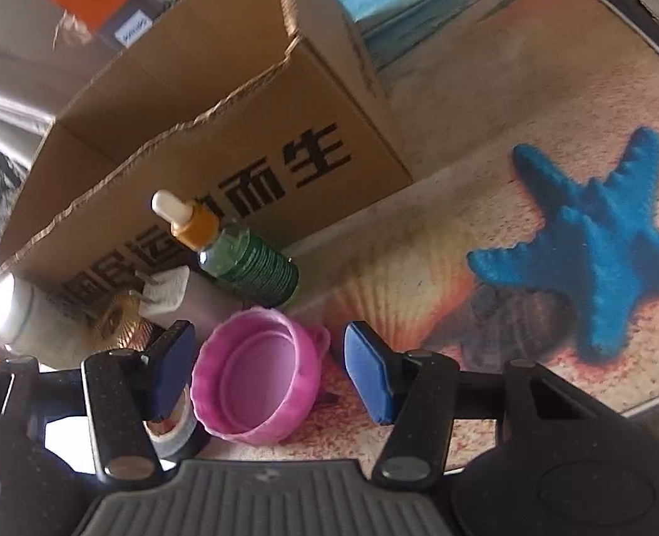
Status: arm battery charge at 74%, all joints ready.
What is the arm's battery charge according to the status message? 74%
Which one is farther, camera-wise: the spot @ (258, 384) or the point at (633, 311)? the spot @ (258, 384)
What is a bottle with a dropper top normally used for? It is used to store a liquid and dispense it a few drops at a time.
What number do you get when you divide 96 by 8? 12
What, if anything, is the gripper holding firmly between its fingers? Nothing
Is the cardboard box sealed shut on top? No, the cardboard box is open.
